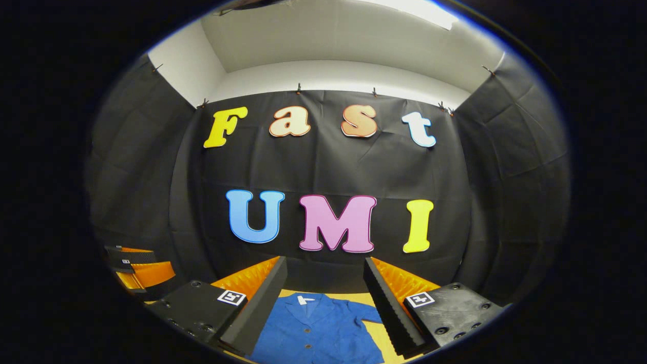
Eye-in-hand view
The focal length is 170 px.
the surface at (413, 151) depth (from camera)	79 cm
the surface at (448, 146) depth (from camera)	80 cm
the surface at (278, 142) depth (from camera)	83 cm
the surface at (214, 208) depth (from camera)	75 cm
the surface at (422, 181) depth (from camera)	75 cm
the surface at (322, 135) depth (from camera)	82 cm
